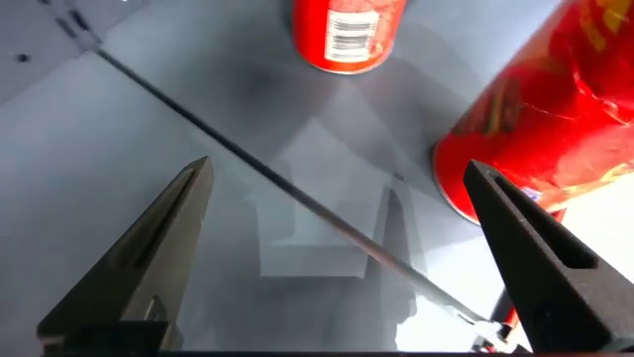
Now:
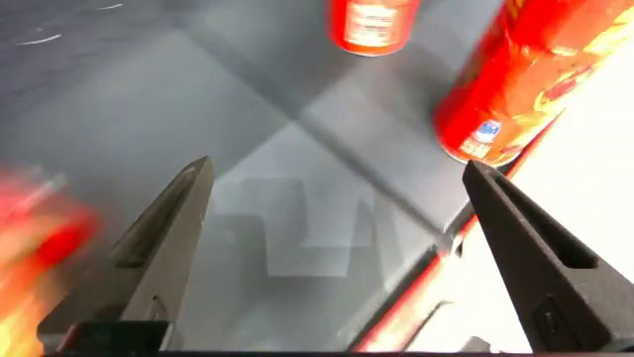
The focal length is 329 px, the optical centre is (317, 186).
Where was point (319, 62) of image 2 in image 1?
[276, 88]
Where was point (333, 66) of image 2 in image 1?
[295, 93]
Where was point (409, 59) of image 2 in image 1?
[394, 74]
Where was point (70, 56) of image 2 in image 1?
out of view
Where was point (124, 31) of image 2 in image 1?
out of view
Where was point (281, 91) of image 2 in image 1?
[228, 136]
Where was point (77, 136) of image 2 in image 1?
out of view
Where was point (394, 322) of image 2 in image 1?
out of view
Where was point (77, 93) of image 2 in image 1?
out of view
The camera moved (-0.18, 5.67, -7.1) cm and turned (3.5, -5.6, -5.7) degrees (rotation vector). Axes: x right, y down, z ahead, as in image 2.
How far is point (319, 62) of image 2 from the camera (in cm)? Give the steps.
In image 1: (276, 88)
Lens distortion: small
Corrected for the turn = (276, 88) rotated by (-3.5, 5.6, 5.7) degrees = (317, 108)
Shift in y = 108 - 62 = 46 px
Pixels from centre = 108 - 186 = -78 px
Depth = (focal length × move down - pixels from centre × move ahead) / shift = (329 × 5.67 - (-78) × (-7.1)) / 46 = (1865.43 - 553.8) / 46 = 1311.63 / 46 = 28.5 cm
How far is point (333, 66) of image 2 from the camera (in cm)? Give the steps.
In image 1: (295, 93)
Lens distortion: small
Corrected for the turn = (295, 93) rotated by (-3.5, 5.6, 5.7) degrees = (335, 114)
Shift in y = 114 - 66 = 48 px
Pixels from centre = 114 - 186 = -72 px
Depth = (focal length × move down - pixels from centre × move ahead) / shift = (329 × 5.67 - (-72) × (-7.1)) / 48 = (1865.43 - 511.2) / 48 = 1354.23 / 48 = 28.2 cm
